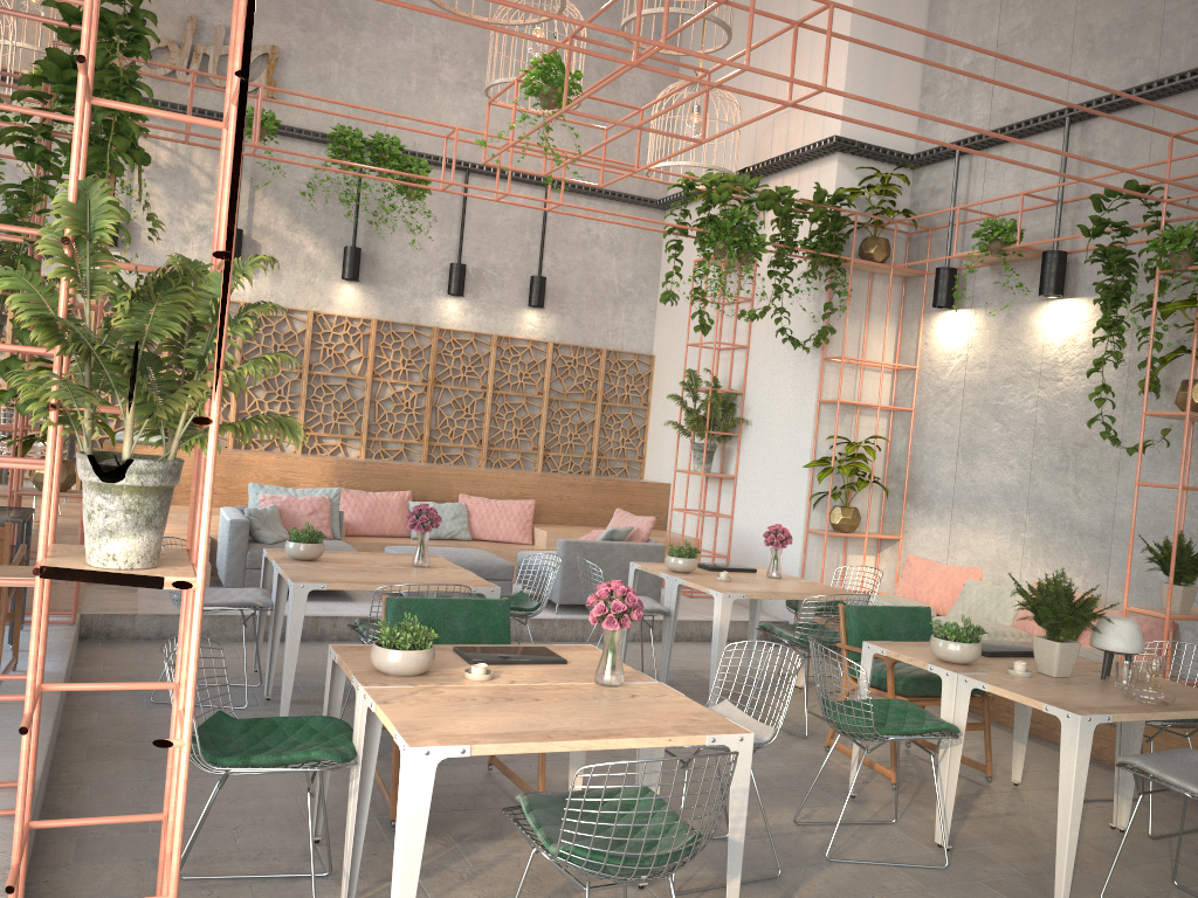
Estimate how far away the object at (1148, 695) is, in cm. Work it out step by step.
Edges: (1122, 692), (1182, 685)
Physical span ≈ 27.0 cm
Span in the image = √((1182 − 1122)² + (692 − 685)²) = 60 px
Focal length ≈ 1040 px
Distance = focal length × physical span / span in the image = 1040 × 27.0 / 60 = 468.0 cm
